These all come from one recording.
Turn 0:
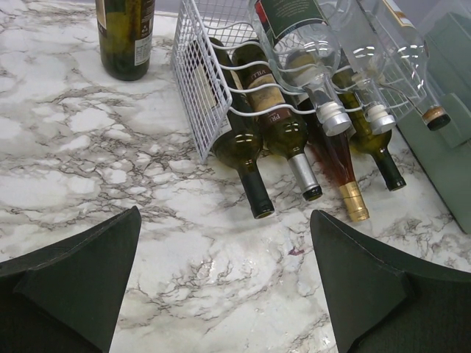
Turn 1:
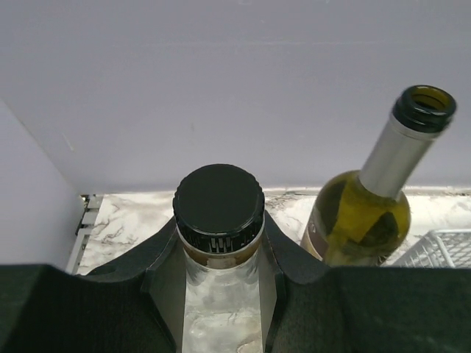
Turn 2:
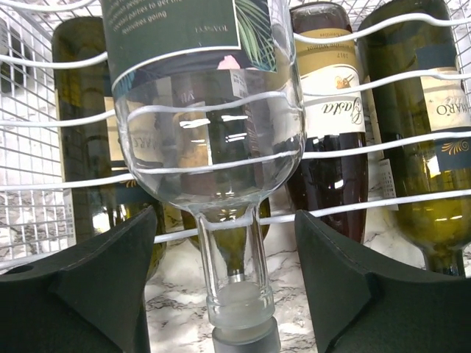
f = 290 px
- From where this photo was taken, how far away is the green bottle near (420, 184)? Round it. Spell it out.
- Nine inches
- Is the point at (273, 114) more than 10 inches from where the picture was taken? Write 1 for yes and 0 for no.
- 0
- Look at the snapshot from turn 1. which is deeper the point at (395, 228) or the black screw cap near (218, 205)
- The point at (395, 228)
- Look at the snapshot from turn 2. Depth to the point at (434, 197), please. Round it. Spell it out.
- Seven inches
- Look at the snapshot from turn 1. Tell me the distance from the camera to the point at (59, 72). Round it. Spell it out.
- Twelve inches
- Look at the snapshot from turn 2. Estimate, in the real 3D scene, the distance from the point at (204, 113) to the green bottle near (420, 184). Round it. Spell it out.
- Eight inches
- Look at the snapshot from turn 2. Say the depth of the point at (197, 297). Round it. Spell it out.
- Eleven inches
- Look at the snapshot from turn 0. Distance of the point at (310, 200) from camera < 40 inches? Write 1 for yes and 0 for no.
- 1
